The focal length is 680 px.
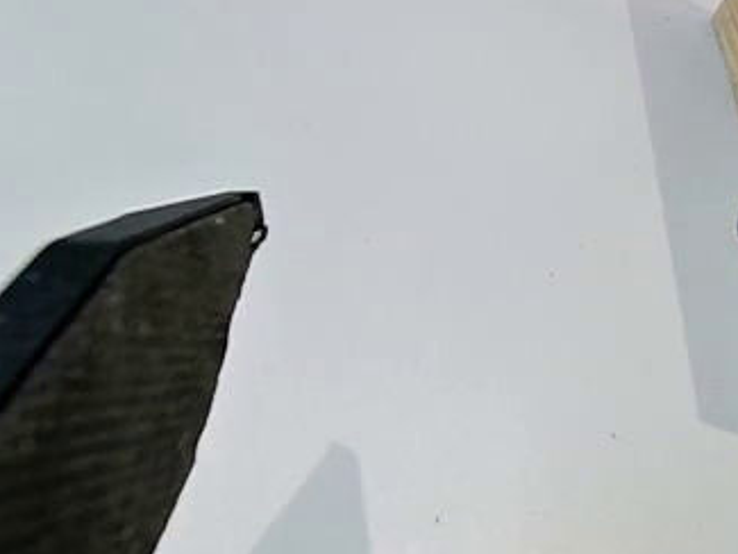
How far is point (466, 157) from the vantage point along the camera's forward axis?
0.689ft

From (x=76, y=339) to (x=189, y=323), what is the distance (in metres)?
0.019

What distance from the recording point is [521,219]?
0.657 ft

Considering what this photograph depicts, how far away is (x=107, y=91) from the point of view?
0.189 m

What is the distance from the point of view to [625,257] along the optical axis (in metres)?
0.203

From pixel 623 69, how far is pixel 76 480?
0.255 metres

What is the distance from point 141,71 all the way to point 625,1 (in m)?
0.220

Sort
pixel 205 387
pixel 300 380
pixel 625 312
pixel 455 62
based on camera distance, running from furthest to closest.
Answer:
pixel 455 62 > pixel 625 312 > pixel 300 380 > pixel 205 387

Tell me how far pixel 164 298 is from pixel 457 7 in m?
0.211

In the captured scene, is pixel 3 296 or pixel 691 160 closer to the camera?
pixel 3 296

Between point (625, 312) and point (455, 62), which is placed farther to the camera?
point (455, 62)

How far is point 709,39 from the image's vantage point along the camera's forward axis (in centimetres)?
30.4

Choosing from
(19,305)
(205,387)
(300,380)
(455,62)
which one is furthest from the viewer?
(455,62)

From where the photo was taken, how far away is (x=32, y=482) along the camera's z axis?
0.210ft

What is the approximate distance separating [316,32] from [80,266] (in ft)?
0.560

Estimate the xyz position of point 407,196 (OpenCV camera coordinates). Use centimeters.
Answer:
(1.1, -2.3, 19.5)

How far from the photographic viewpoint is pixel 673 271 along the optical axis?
0.677 feet

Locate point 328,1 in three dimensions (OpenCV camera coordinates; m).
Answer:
(-0.014, -0.095, 0.235)

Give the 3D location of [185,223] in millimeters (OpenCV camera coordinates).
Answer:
(-21, -6, 85)

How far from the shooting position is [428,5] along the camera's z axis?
24.9 centimetres

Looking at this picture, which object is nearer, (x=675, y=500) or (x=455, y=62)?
(x=675, y=500)

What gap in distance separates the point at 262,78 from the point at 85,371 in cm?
15.3

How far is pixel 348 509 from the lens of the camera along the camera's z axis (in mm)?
148
